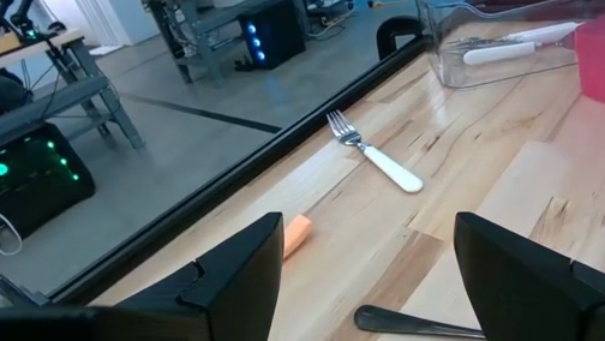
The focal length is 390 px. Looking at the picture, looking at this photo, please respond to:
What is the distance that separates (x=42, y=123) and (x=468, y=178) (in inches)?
99.76

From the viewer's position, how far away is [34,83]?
9.471ft

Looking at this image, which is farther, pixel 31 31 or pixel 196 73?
pixel 196 73

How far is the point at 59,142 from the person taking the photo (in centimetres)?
227.8

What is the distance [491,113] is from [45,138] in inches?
96.04

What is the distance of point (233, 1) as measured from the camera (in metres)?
3.69

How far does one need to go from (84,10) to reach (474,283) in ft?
17.71

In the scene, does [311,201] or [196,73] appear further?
[196,73]

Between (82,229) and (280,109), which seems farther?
(280,109)

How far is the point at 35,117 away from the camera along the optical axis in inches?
89.29

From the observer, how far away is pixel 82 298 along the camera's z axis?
1.109ft

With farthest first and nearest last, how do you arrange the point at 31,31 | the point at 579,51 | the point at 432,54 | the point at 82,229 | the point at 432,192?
the point at 31,31
the point at 82,229
the point at 432,54
the point at 579,51
the point at 432,192

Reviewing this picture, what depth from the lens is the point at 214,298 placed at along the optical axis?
0.06 metres

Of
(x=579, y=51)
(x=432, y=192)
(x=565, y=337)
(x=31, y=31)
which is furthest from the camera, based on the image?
(x=31, y=31)

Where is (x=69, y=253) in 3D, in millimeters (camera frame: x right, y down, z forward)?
(-1119, 401, 1964)

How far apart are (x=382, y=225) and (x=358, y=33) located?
3.45m

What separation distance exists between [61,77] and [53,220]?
0.98m

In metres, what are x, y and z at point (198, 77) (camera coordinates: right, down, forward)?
(-0.957, -0.869, 3.687)

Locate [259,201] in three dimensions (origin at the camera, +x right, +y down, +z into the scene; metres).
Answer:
(-0.040, 0.030, 0.385)

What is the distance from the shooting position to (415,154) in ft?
1.22

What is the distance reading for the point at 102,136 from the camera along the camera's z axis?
3.15 metres

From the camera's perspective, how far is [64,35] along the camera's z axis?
7.625 ft

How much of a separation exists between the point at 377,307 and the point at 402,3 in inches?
161.05
